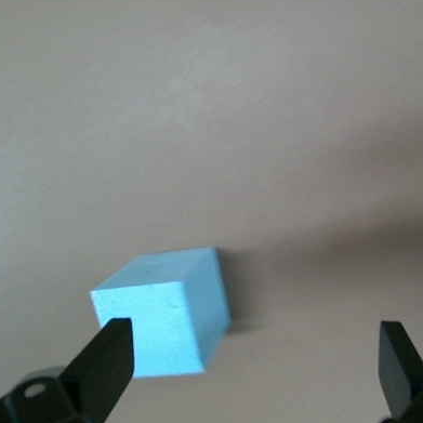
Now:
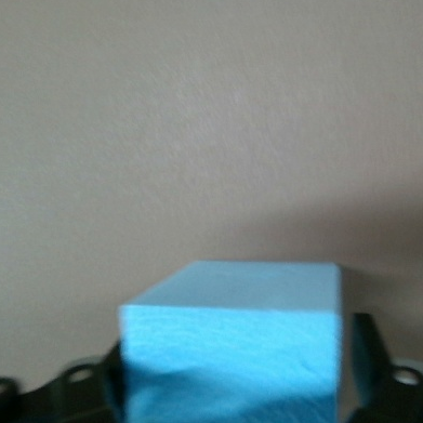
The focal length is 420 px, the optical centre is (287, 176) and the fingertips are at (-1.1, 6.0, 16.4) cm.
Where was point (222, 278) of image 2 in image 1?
[145, 266]
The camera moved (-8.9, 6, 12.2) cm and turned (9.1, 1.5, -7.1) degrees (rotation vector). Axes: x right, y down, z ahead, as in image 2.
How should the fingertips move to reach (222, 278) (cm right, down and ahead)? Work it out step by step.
Match in image 1: (145, 266)
Lens distortion: small
With the camera's turn undone = (145, 266) rotated by (-9.1, -1.5, 7.1) degrees = (111, 320)
Parallax in x = 111 - 222 = -111 px
Pixels from centre = 111 - 287 = -176 px
Depth = (focal length · move right - pixels from centre · move ahead) / parallax = (420 · (-8.9) - (-176) · 12.2) / (-111) = (-3738 - (-2147.2)) / (-111) = -1590.8 / (-111) = 14.3 cm
Right of the camera = (x - centre x) · depth / focal length = (222 - 287) · 14.3 / 420 = -2.2 cm
Down from the camera = (y - centre y) · depth / focal length = (278 - 176) · 14.3 / 420 = 3.5 cm
From the fingertips = (right, down, depth) - fingertips = (-2.2, 3.5, 14.3) - (-1.1, 6.0, 16.4) = (-1.1, -2.5, -2.1) cm
Between the fingers? no
